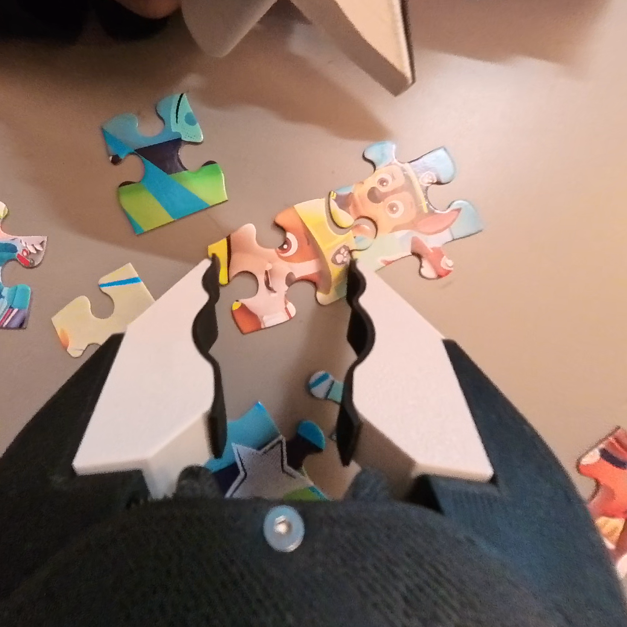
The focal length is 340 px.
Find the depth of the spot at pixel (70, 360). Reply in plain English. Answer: The camera is 150mm from the spot at pixel (70, 360).
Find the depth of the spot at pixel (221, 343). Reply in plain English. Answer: The camera is 155mm from the spot at pixel (221, 343).
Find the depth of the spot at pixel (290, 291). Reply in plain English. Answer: The camera is 157mm from the spot at pixel (290, 291).
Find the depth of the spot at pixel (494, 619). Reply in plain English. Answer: The camera is 47mm from the spot at pixel (494, 619).
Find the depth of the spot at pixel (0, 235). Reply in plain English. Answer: The camera is 149mm from the spot at pixel (0, 235).
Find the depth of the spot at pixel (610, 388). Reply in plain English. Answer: The camera is 163mm from the spot at pixel (610, 388).
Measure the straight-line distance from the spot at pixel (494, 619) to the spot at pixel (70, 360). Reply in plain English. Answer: Roughly 169mm in a straight line.
